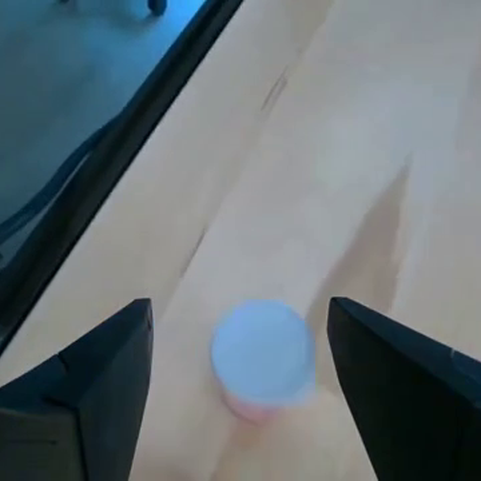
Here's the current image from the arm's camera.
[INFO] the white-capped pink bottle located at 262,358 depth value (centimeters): 10.6
